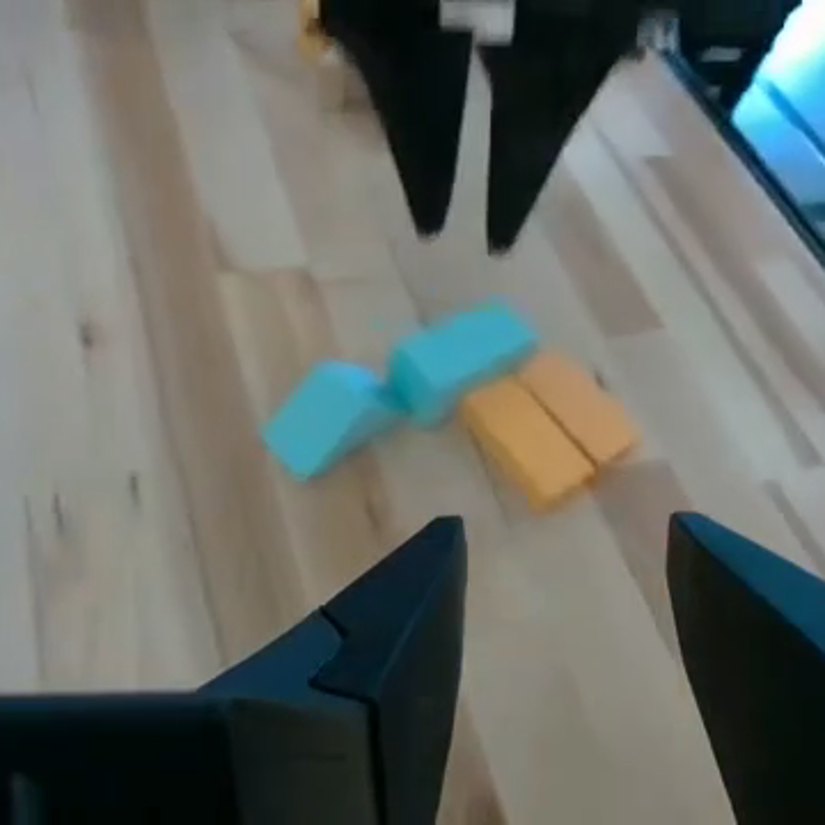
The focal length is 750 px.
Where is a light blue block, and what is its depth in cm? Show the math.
Position in the image: (340, 409)
Endpoints: (284, 465), (374, 374)
Size in pixels = √((374 - 284)² + (465 - 374)²) = 128 px
True size ≈ 5.4 cm
Depth = focal length × true size / size in pixels = 750 × 5.4 / 128 = 31.6 cm
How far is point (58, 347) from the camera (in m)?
0.309
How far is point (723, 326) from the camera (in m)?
0.422
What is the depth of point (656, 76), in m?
0.561
